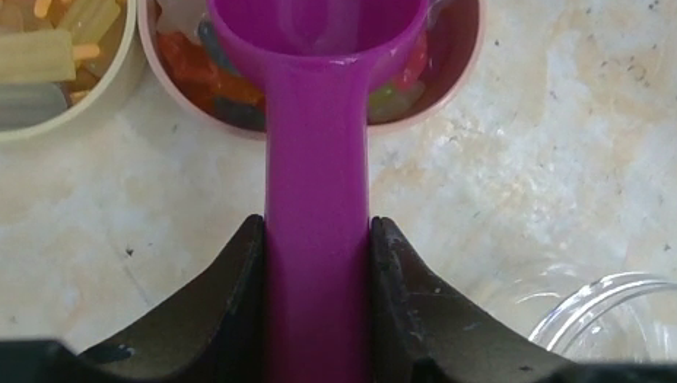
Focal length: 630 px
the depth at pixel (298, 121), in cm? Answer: Its depth is about 13.1 centimetres.
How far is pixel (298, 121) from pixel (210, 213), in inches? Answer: Roughly 3.7 inches in a straight line.
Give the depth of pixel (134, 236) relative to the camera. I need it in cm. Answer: Close to 21.2 centimetres.
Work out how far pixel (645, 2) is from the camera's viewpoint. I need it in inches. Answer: It's about 9.5 inches away.
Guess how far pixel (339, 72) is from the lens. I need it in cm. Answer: About 13.4 centimetres.
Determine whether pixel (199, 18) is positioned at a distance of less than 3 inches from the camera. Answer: no
